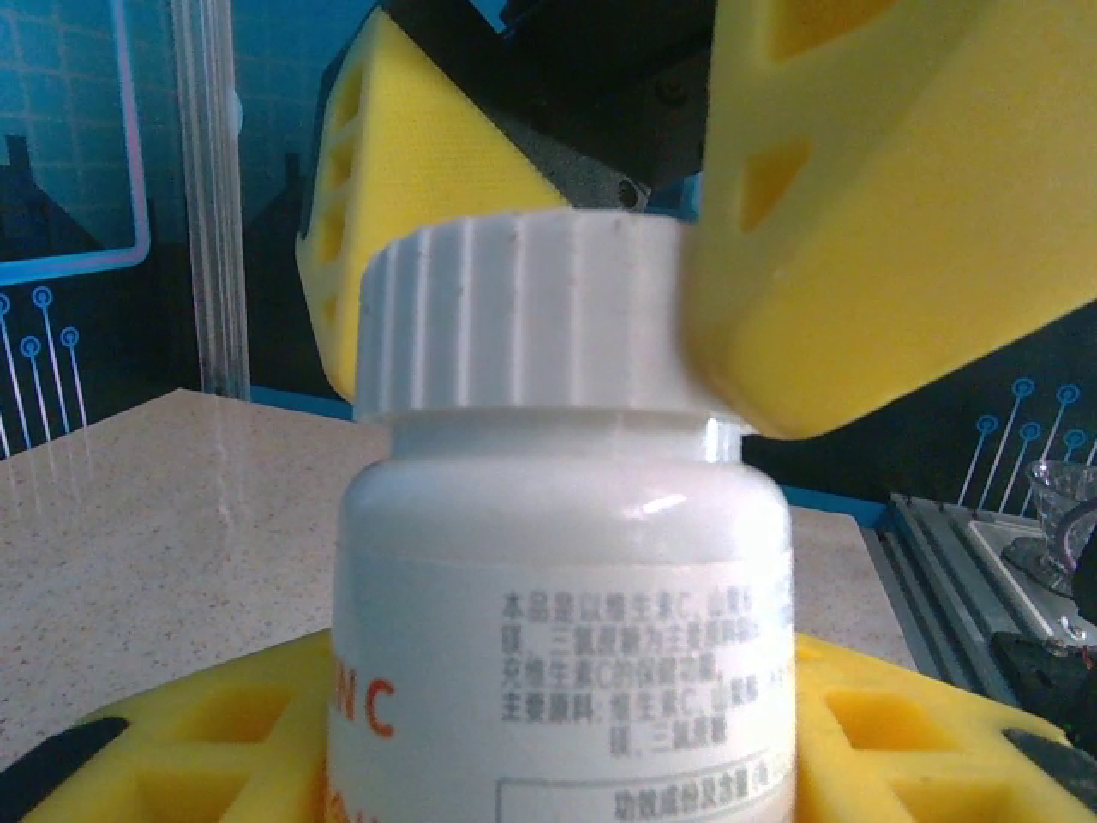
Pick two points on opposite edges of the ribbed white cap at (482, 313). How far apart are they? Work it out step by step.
True size ≈ 2.8 cm
Edge pixels: (362, 314), (675, 312)
Apparent size = √((675 - 362)² + (314 - 312)²) = 313 px
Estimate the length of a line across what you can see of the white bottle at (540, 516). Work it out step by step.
True size ≈ 3.9 cm
Edge pixels: (341, 516), (787, 516)
Apparent size = 787 - 341 = 446 px
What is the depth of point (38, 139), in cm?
53.0
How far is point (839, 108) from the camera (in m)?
0.04
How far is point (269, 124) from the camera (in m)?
0.67
